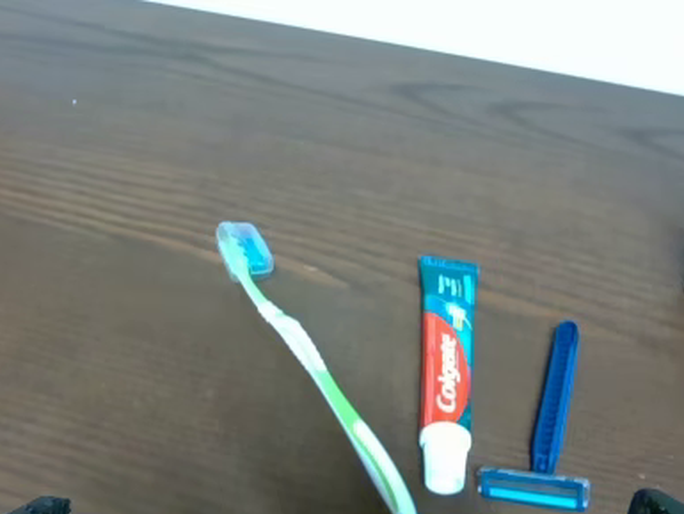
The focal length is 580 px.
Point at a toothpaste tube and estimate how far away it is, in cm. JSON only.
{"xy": [448, 276], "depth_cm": 31.8}
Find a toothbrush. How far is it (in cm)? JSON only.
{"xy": [244, 248], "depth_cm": 31.8}
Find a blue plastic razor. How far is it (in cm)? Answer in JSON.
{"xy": [535, 488], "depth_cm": 24.2}
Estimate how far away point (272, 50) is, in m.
0.519
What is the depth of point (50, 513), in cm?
8.9
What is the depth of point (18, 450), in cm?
23.7
